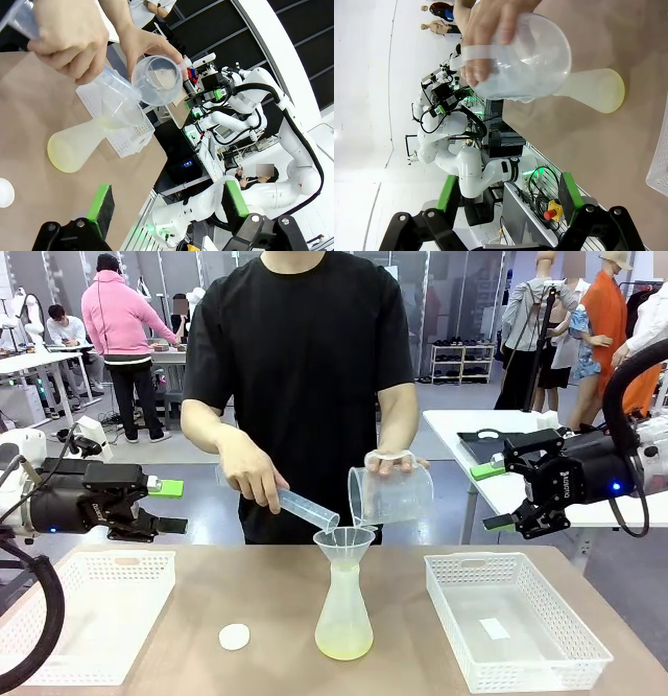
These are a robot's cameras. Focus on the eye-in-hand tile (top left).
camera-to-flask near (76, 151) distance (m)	0.48
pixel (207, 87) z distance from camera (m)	0.59
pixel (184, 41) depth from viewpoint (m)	4.41
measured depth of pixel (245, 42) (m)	4.06
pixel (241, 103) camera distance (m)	0.65
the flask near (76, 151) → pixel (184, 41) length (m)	4.48
